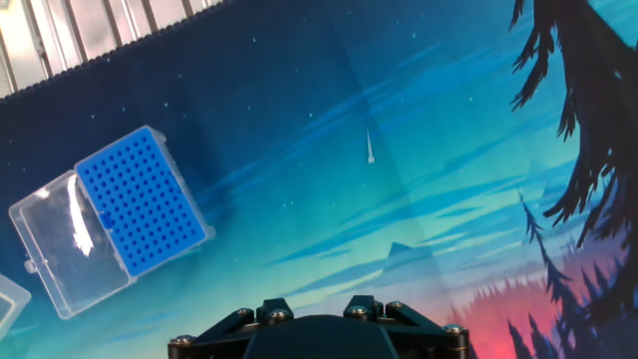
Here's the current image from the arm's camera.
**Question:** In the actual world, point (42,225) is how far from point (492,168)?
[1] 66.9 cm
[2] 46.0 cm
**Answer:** 2

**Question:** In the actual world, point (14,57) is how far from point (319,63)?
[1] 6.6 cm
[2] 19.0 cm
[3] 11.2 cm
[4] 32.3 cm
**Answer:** 4

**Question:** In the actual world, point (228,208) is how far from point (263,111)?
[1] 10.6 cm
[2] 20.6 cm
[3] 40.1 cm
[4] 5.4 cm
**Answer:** 1

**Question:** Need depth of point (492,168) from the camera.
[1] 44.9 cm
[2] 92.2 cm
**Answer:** 1

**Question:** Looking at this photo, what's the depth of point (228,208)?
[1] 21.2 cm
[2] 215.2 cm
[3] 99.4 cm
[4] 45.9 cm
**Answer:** 4

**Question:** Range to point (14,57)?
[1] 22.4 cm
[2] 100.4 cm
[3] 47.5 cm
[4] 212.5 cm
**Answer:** 3

